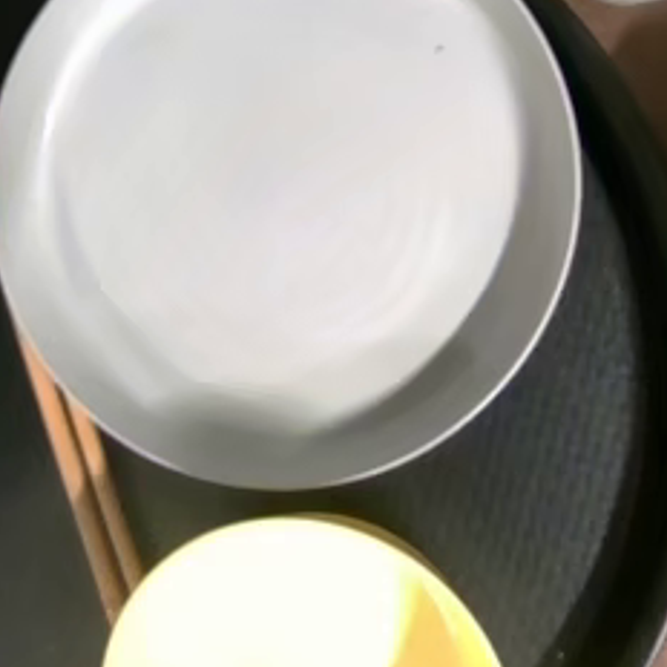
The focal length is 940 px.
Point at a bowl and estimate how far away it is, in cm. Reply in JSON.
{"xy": [300, 656], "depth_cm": 30.3}
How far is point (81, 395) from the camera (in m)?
0.30
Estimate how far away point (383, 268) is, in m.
0.30
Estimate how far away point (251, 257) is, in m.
0.31
